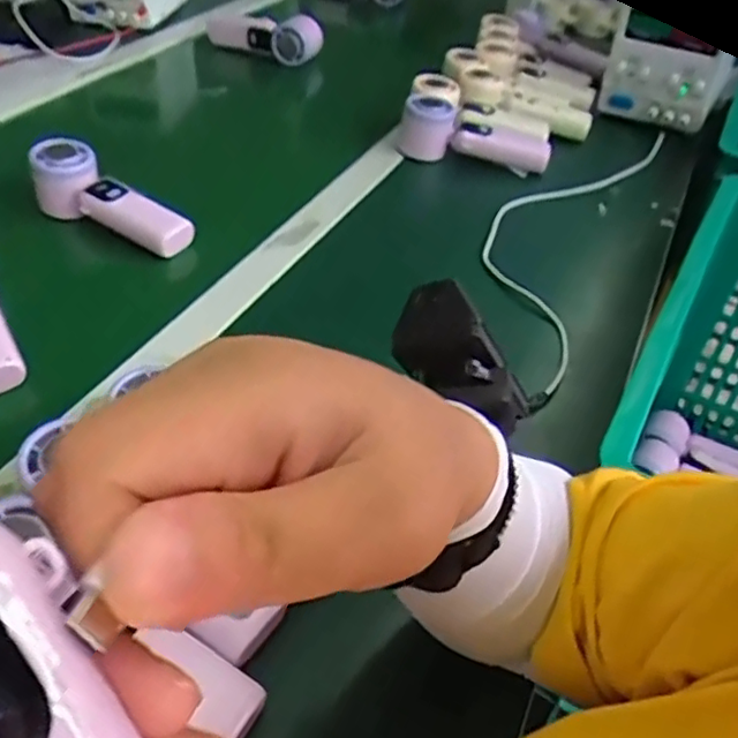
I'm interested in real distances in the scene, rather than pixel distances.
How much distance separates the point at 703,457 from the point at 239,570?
2.673 ft

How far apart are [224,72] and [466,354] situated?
99.5 cm

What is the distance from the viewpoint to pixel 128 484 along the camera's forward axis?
120 millimetres

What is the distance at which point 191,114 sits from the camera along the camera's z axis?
45.08 inches

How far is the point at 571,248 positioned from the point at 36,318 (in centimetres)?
67.5

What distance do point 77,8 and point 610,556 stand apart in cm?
114.0

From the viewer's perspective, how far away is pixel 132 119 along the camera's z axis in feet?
3.814

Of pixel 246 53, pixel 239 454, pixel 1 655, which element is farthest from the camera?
pixel 246 53

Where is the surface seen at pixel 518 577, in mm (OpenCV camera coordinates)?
(59, 82, 275)

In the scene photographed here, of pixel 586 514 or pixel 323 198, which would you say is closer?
pixel 586 514

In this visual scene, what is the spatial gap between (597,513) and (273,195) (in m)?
1.060

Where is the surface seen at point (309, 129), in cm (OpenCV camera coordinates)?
(-9.8, -39.5, 115.2)

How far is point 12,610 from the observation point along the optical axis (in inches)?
4.00

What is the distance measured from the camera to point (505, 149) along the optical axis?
77.5 centimetres

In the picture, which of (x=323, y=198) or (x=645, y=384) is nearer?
(x=645, y=384)

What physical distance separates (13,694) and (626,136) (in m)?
0.947

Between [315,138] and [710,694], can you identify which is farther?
[315,138]

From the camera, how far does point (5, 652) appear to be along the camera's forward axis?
3.91 inches

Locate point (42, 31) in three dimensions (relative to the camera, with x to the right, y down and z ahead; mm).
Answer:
(-455, -470, 972)

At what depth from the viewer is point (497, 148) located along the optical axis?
77.6 cm

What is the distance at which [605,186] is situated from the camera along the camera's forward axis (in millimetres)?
716

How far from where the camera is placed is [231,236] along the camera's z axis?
1.311 metres

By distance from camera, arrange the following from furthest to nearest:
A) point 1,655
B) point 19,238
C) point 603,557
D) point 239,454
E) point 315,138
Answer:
point 315,138 > point 19,238 > point 603,557 > point 239,454 > point 1,655
